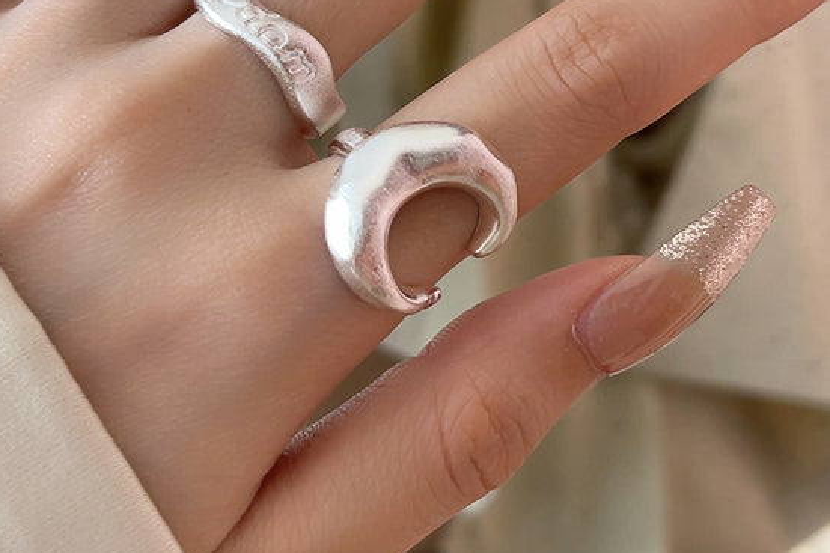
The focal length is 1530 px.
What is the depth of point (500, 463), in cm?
19.7
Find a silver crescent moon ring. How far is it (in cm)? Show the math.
Pixel: (399, 183)
Edges: (330, 252), (488, 148)
Size in the image = sqrt((488 - 330)^2 + (252 - 148)^2) = 189 px
Actual size: about 2.3 cm
Depth = focal length * actual size / size in the image = 1530 * 2.3 / 189 = 18.6 cm
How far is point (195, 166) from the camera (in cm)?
19.7
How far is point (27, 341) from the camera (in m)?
0.18
